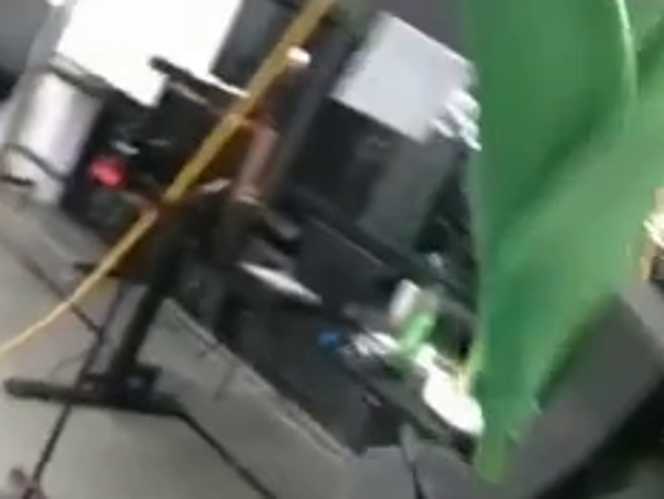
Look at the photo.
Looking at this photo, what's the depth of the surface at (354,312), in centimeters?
The surface at (354,312) lies at roughly 245.8 centimeters from the camera.
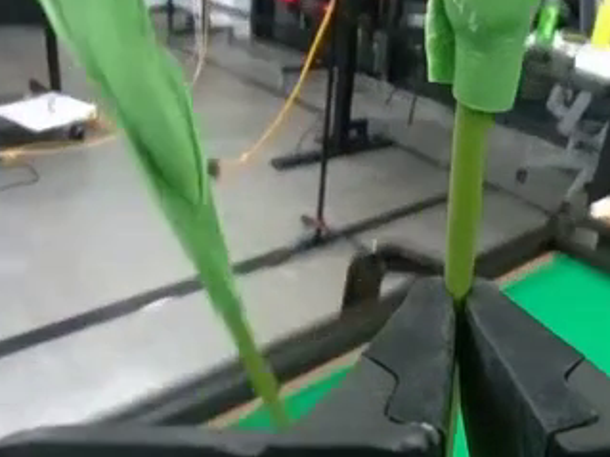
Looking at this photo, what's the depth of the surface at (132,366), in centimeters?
The surface at (132,366) lies at roughly 161.3 centimeters from the camera.
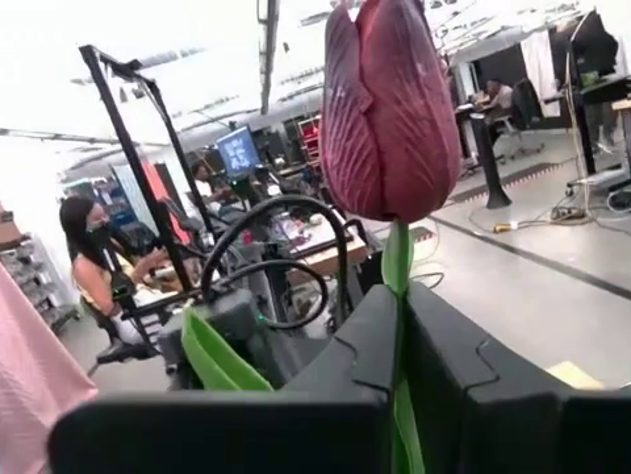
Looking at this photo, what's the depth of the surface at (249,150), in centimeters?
The surface at (249,150) lies at roughly 320.5 centimeters from the camera.
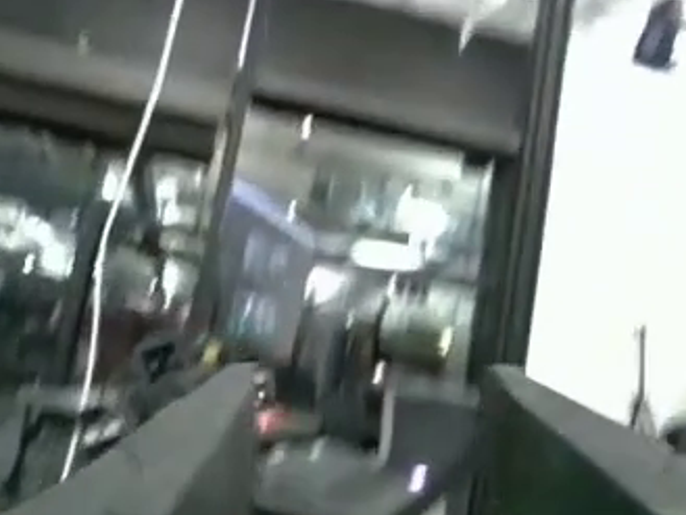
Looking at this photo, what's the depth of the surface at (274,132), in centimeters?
The surface at (274,132) lies at roughly 367.4 centimeters from the camera.
